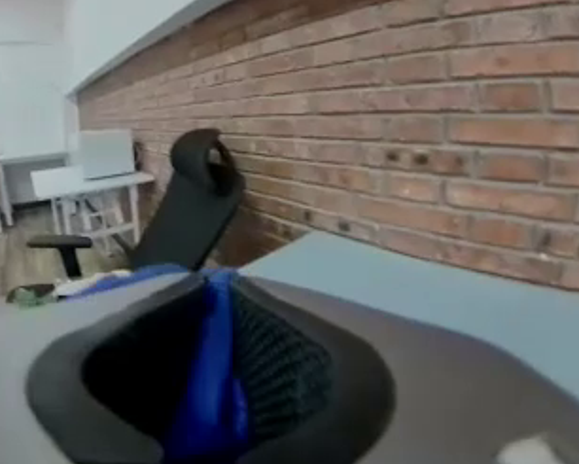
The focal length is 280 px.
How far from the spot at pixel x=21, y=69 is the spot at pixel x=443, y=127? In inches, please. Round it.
154
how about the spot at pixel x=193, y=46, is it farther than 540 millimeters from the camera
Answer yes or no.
yes
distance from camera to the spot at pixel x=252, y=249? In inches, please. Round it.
39
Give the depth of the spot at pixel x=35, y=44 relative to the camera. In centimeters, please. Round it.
197
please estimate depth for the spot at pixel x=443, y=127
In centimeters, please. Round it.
51
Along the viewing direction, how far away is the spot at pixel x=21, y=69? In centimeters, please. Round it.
198
